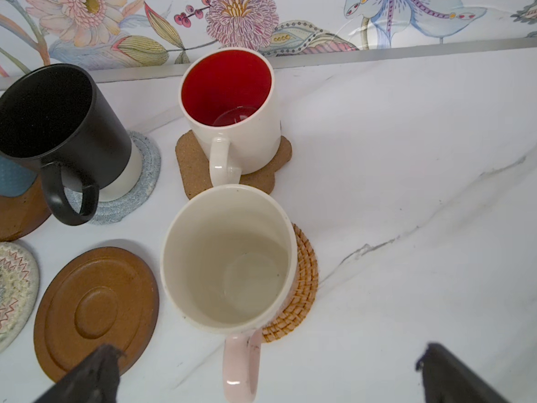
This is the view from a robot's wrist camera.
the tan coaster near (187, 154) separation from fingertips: 27.0 cm.
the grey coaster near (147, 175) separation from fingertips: 27.5 cm.
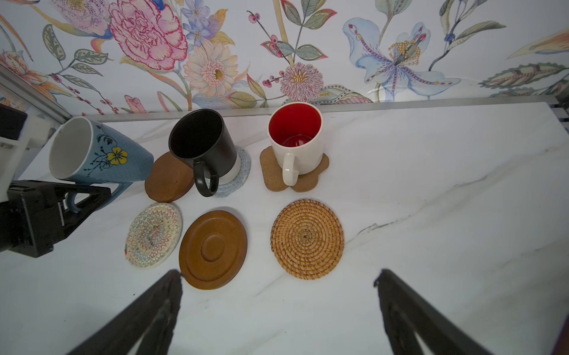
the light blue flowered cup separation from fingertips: 28.8 cm.
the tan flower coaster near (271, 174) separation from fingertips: 26.4 cm.
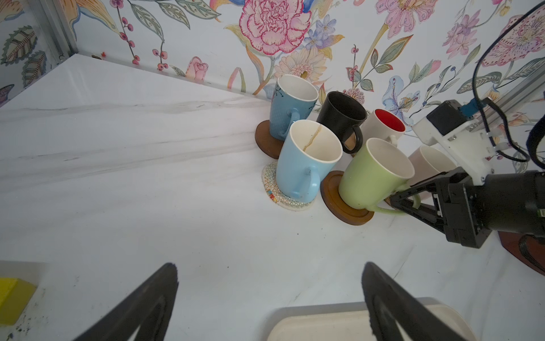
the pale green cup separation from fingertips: 25.3 cm.
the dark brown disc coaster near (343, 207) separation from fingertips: 28.4 cm.
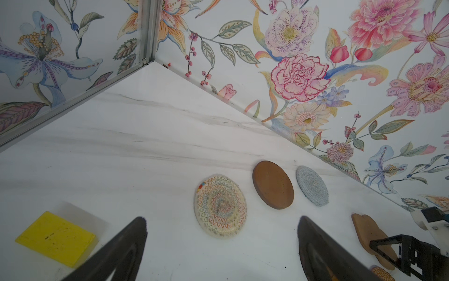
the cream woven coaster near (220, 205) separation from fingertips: 20.3 cm.
